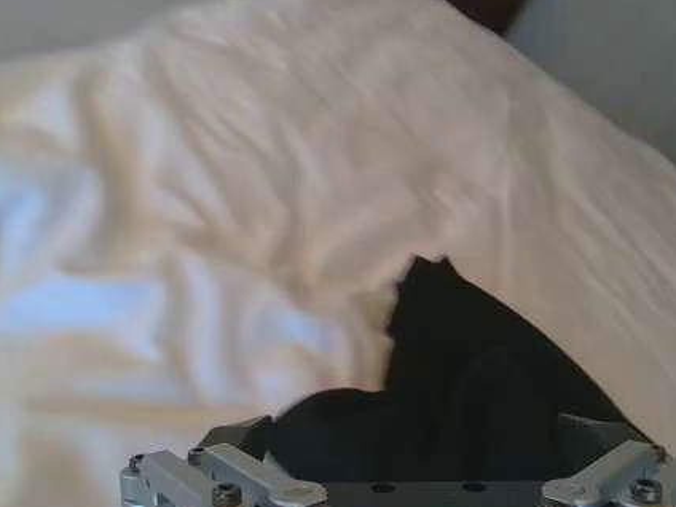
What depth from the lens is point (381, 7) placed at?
112.1 cm

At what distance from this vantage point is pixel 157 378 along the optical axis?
0.282 metres

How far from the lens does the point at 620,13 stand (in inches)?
116.93

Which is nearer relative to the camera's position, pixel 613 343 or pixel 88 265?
pixel 88 265

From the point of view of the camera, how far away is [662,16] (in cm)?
294.1

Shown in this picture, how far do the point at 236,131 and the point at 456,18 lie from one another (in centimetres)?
101.0

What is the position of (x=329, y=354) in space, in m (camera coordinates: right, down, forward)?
(-0.004, 0.055, 0.340)

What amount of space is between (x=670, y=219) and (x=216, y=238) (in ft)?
2.740

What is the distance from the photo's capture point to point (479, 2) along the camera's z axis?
2685mm

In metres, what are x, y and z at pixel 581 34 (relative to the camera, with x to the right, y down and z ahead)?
(1.193, -1.076, 3.049)

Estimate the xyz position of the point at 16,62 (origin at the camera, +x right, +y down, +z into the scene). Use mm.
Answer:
(-231, -137, 475)

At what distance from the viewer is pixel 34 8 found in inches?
35.22

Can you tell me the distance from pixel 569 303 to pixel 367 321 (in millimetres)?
253

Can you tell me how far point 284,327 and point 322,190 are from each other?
18.3 cm

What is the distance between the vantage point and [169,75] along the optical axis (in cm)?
52.3

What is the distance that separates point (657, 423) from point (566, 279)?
15.8 cm

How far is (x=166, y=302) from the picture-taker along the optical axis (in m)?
0.312

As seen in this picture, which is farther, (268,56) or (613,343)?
(268,56)

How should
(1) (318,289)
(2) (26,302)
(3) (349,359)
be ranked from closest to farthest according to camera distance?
(2) (26,302) < (3) (349,359) < (1) (318,289)

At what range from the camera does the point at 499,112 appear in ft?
2.960

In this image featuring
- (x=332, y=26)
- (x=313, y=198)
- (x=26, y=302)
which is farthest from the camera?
(x=332, y=26)

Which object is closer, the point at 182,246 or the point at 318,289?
the point at 182,246

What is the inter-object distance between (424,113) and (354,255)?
1.217 ft
